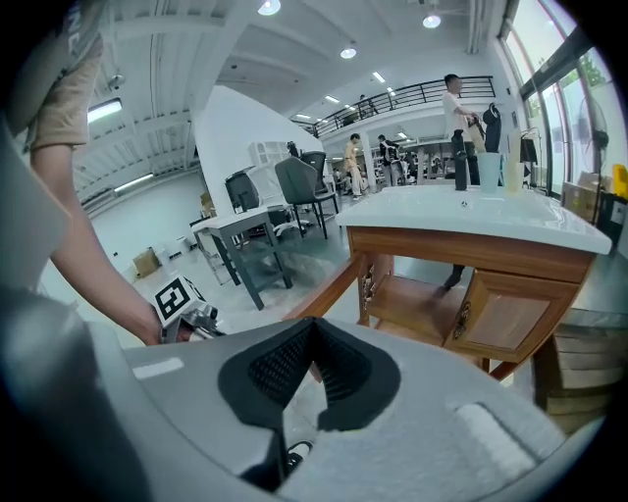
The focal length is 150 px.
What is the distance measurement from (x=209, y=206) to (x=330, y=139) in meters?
5.59

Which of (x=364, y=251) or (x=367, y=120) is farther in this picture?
(x=367, y=120)

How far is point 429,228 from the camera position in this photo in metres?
0.22

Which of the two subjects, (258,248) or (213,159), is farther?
(213,159)

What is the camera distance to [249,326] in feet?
3.29

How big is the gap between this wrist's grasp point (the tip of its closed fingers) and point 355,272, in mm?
285

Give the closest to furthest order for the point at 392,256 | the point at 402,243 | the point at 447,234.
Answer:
the point at 447,234
the point at 402,243
the point at 392,256

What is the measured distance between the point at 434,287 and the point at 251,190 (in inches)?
85.60

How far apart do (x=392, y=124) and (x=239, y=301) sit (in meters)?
6.51

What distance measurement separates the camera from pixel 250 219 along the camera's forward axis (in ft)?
3.30

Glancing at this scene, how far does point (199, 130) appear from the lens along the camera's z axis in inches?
63.81

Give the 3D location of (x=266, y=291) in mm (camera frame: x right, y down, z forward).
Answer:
(-462, 436, 1374)

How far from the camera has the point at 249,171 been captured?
146.9cm

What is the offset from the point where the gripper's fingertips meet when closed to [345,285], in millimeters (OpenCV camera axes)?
(81, 37, 227)

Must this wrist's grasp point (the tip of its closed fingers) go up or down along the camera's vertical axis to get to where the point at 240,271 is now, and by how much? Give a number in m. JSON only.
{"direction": "down", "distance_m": 0.123}

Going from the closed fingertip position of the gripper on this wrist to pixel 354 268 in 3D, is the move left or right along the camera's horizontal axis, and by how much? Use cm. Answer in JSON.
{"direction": "right", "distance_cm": 10.9}

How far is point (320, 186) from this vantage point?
202.0 centimetres

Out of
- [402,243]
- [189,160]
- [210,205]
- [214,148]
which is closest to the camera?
[402,243]

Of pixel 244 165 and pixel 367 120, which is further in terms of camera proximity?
pixel 367 120

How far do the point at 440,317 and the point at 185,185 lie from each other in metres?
6.05

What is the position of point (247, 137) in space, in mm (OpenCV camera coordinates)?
(-1477, -2444, 2713)

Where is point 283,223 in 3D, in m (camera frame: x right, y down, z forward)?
(-0.438, -0.340, 2.063)

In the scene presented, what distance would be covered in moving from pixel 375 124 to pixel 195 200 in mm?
6810

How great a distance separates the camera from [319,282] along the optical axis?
4.299ft

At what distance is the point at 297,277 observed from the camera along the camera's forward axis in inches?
57.89

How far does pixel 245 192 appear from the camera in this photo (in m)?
1.94

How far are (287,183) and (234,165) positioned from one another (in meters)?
2.21
